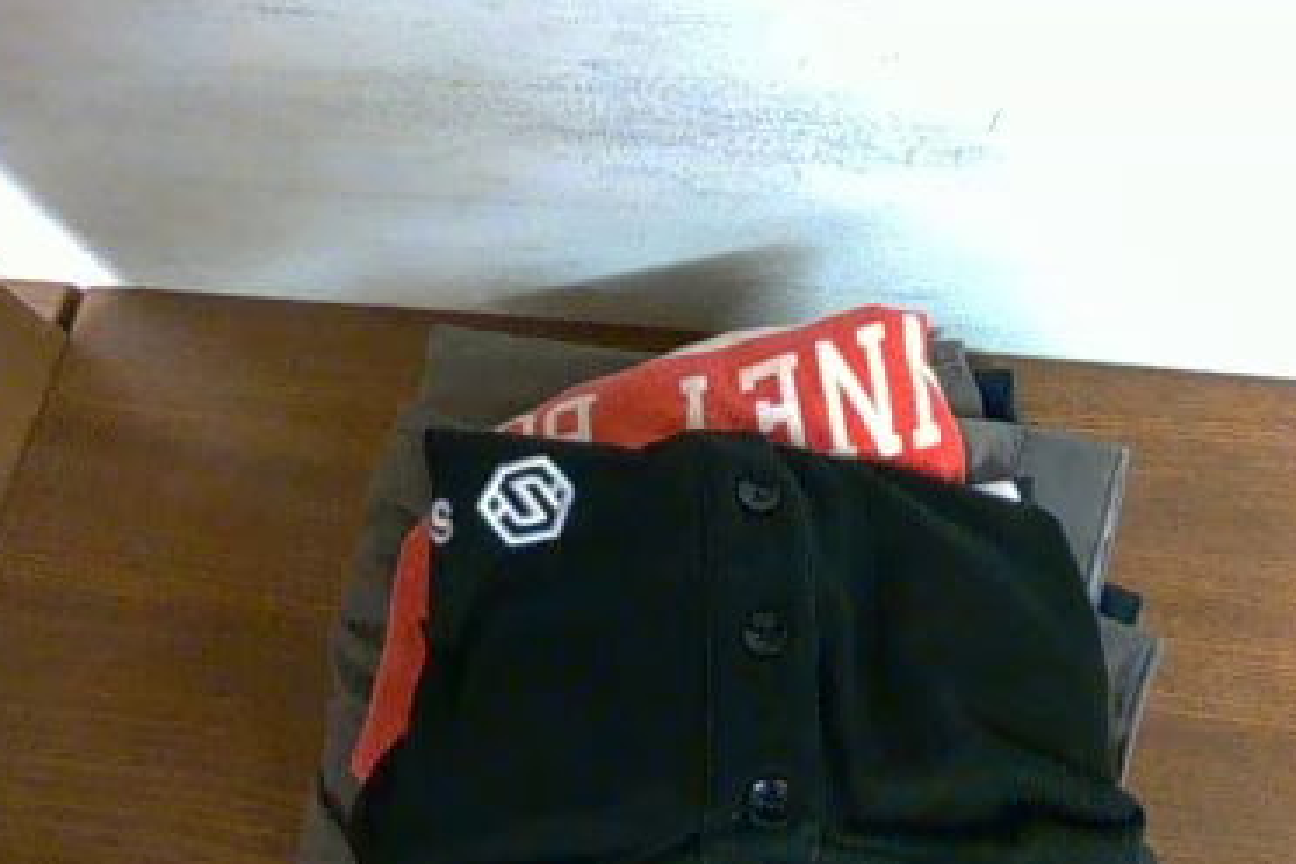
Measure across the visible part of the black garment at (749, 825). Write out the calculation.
Physical size ~ 20.3 cm
Opposite edges: (353, 825), (1140, 825)
Apparent size = 1140 - 353 = 787 px
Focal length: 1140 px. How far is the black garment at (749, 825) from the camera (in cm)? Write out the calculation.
Distance = focal length * physical size / apparent size = 1140 * 20.3 / 787 = 29.4 cm
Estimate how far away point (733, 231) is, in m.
0.42
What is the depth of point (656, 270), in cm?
45.1
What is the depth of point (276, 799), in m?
0.44
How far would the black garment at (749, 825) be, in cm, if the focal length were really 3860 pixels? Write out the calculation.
Distance = focal length * physical size / apparent size = 3860 * 20.3 / 787 = 99.6 cm
